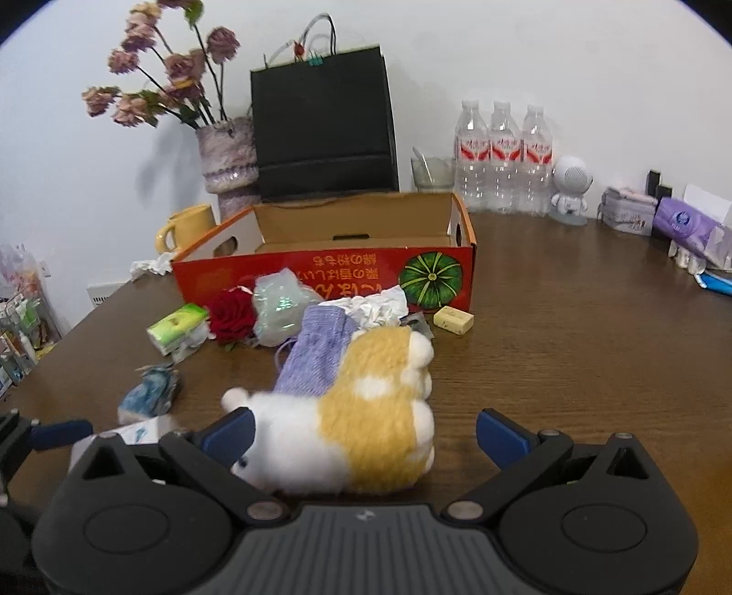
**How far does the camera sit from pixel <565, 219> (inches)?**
22.4 in

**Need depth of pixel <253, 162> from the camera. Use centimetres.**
61.2 cm

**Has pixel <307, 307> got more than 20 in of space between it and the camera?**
nope

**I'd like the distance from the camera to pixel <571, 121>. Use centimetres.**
50.4 cm

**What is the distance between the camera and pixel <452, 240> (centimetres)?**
48.5 cm

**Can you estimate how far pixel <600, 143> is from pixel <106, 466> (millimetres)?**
835 mm

